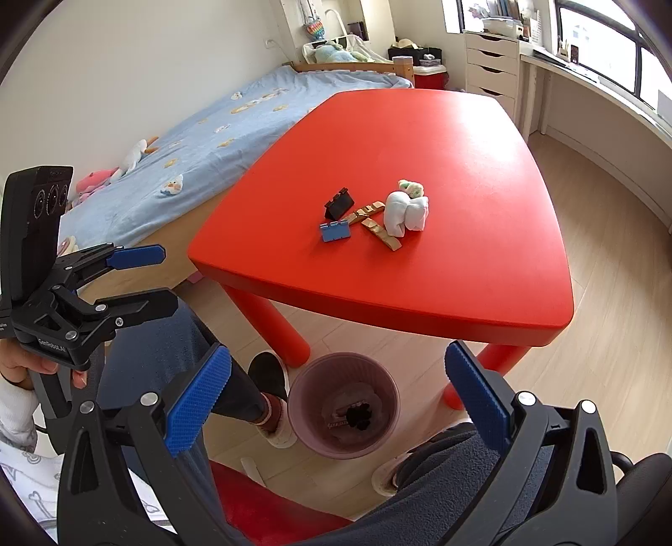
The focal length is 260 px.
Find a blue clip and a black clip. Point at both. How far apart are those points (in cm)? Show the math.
Blue clip: pixel (335, 231), depth ≈ 28.9 cm
Black clip: pixel (338, 204), depth ≈ 31.3 cm
Offset across the image ≈ 3.8 cm
Depth offset = 31.3 - 28.9 = 2.4 cm
Straight-line distance = sqrt(offset across the image^2 + depth offset^2) = sqrt(3.8^2 + 2.4^2) = 4.5 cm
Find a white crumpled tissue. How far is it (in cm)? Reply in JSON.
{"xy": [405, 212], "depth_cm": 25.9}
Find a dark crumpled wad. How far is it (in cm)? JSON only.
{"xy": [359, 416], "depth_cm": 55.6}
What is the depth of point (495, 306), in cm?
20.5
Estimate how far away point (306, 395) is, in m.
0.503
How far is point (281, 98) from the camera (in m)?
1.070
